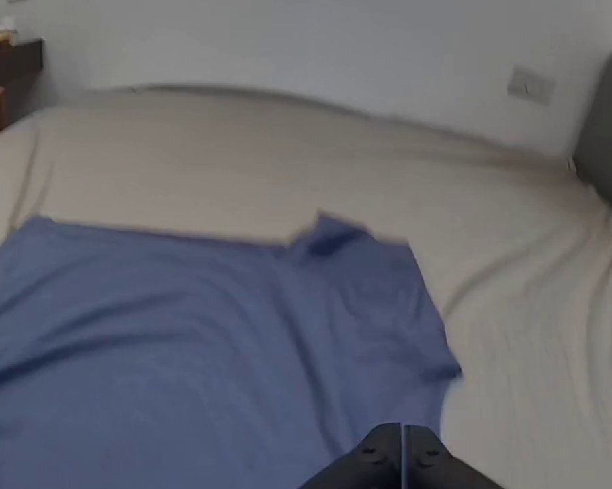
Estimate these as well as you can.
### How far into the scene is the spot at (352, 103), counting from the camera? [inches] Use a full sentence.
The estimated depth of the spot at (352, 103) from the camera is 52 in.

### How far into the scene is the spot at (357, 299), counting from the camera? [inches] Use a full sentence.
The estimated depth of the spot at (357, 299) from the camera is 19 in.

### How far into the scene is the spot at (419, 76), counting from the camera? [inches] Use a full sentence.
The estimated depth of the spot at (419, 76) from the camera is 48 in.

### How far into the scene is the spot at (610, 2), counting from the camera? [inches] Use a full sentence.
The estimated depth of the spot at (610, 2) from the camera is 35 in.

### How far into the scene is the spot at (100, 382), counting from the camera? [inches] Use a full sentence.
The estimated depth of the spot at (100, 382) from the camera is 14 in.

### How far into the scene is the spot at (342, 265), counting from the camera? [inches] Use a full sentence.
The estimated depth of the spot at (342, 265) from the camera is 22 in.

